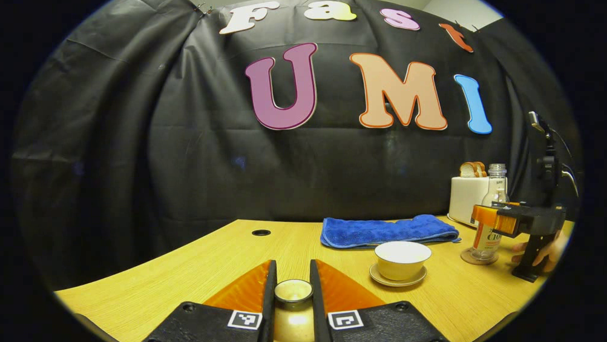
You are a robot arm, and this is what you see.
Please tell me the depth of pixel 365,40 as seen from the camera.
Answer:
55.2 cm
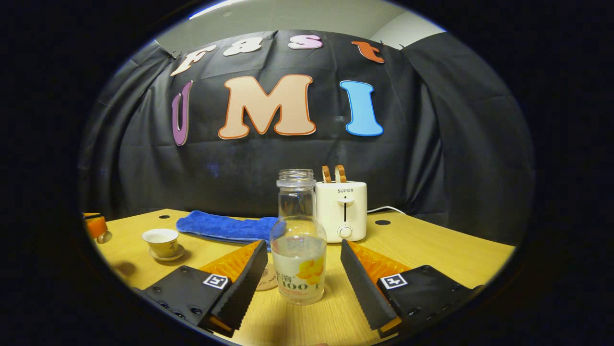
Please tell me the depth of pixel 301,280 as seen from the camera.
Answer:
14.4 cm
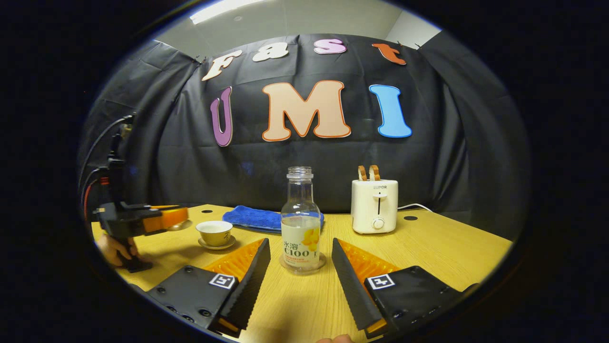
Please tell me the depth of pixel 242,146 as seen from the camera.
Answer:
68.1 cm
